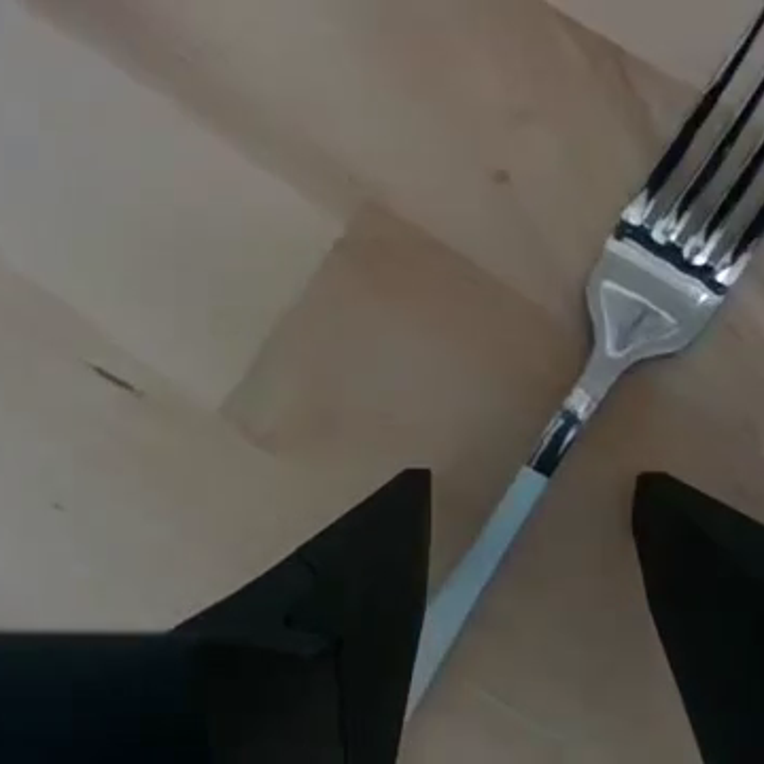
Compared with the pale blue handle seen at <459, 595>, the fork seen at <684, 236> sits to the right in the photo.
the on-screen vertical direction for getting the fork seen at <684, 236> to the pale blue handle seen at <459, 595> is down
